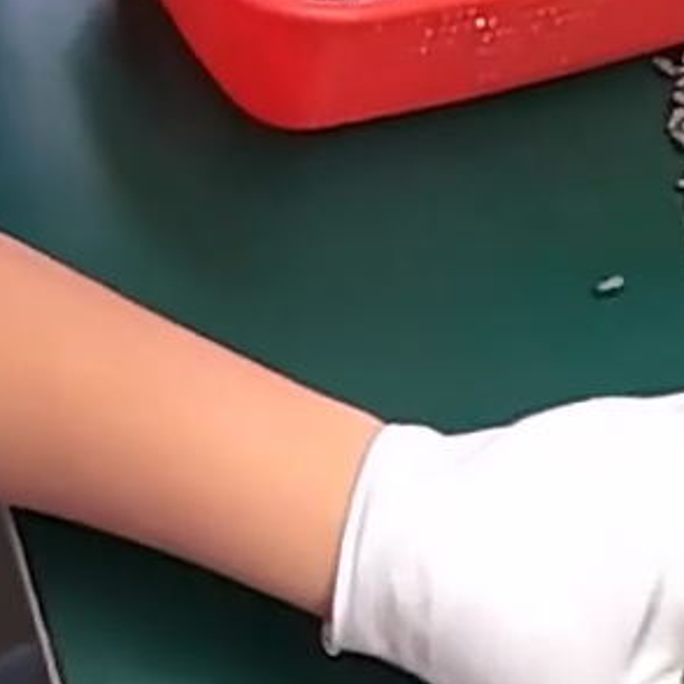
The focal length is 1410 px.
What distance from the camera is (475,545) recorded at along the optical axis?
1.053 feet

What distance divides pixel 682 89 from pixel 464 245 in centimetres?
11.3

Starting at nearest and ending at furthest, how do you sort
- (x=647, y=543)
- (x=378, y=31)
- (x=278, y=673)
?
(x=647, y=543), (x=278, y=673), (x=378, y=31)

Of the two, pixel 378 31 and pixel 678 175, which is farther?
pixel 678 175

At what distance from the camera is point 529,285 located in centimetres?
48.6

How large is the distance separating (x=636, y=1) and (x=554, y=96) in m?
0.06

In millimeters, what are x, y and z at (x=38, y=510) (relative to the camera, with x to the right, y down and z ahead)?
(-80, 44, 368)

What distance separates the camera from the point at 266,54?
46.0cm

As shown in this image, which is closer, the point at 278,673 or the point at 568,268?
the point at 278,673

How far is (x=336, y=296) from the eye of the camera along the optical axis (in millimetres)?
508

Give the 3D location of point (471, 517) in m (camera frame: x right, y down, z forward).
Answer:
(0.029, 0.040, 0.326)

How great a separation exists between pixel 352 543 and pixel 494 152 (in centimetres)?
23.4

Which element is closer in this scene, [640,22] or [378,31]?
[378,31]

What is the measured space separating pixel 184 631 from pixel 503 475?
11.2 centimetres

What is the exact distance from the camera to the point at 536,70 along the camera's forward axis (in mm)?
513

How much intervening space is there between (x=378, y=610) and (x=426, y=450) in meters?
0.04

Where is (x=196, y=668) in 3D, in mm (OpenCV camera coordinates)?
(-41, 91, 393)

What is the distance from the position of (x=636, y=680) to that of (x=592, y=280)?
0.624 ft

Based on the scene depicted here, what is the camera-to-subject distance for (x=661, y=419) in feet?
1.13

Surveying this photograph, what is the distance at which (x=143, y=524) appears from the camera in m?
0.35

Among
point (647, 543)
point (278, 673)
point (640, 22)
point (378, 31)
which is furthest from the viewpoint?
point (640, 22)

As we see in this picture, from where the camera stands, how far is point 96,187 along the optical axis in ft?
1.84

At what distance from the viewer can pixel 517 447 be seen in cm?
34.4
